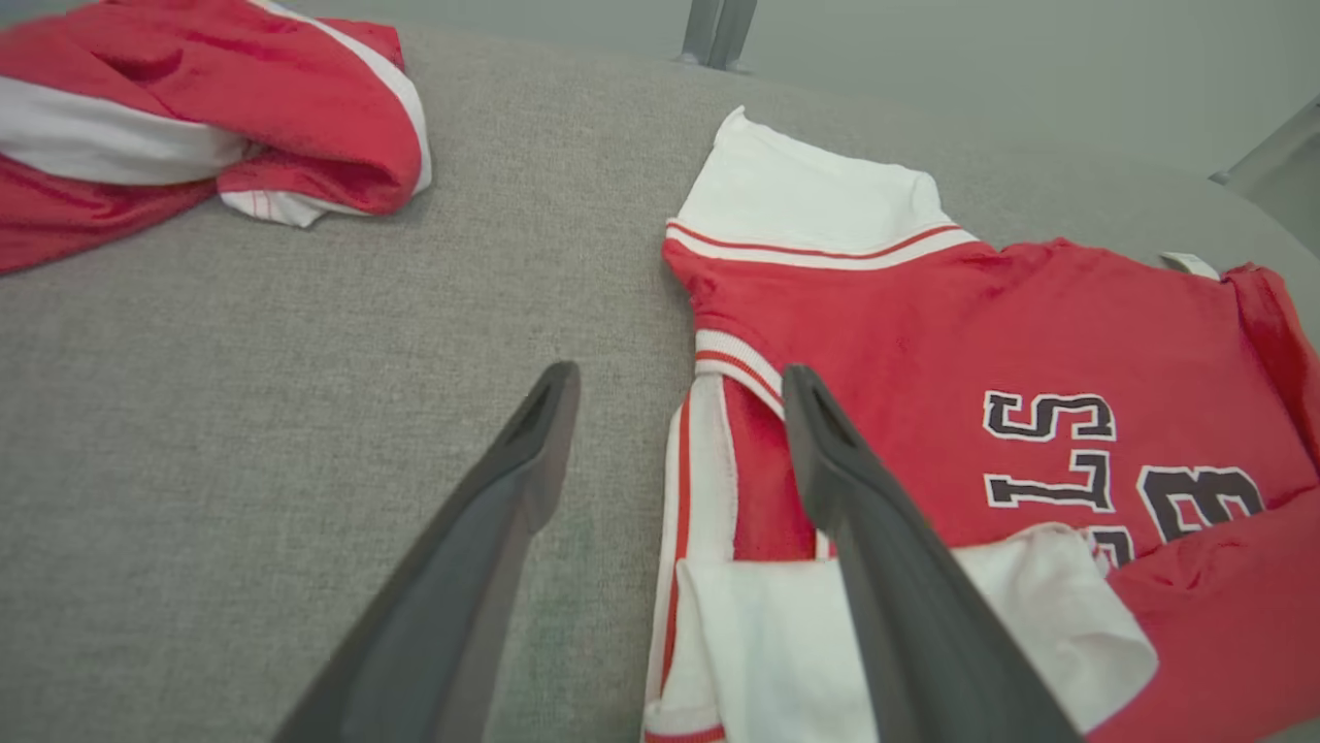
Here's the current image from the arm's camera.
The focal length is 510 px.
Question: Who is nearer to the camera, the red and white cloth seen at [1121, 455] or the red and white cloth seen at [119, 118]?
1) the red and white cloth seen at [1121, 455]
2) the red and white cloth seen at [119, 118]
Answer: 2)

